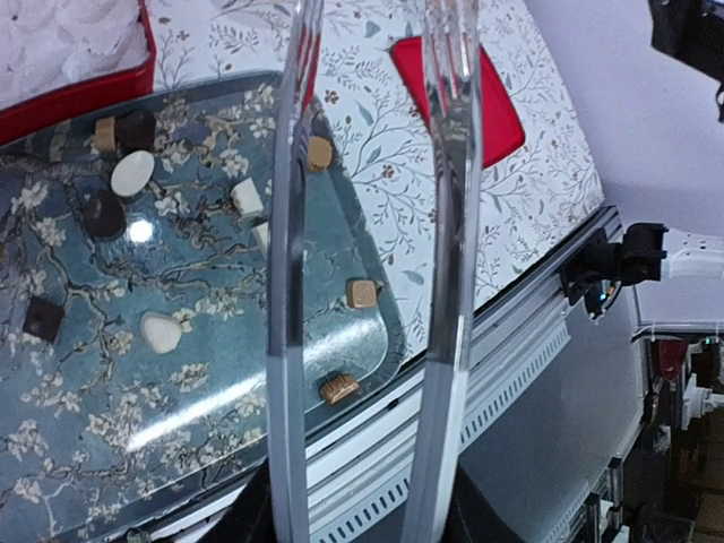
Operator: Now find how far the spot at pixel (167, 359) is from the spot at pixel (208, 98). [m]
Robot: 0.217 metres.
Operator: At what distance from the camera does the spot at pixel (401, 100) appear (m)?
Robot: 0.406 metres.
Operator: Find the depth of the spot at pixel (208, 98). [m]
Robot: 0.294 metres.
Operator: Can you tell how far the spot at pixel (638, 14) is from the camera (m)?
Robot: 0.470 metres.
